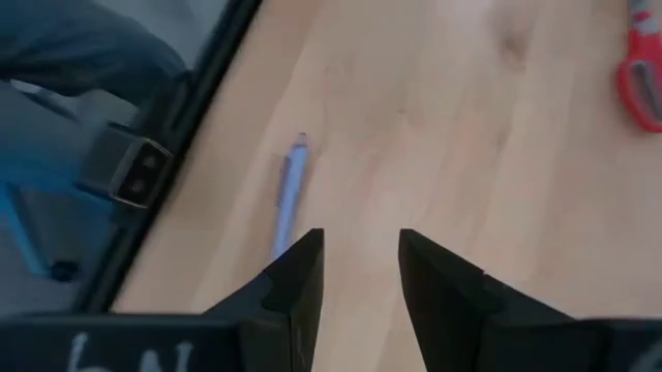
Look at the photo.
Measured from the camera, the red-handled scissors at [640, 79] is 29 cm away.
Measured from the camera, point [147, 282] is 24 cm away.
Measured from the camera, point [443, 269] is 8 cm away.
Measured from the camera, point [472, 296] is 6 cm away.
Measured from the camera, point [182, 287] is 24 cm away.
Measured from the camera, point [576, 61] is 30 cm away.
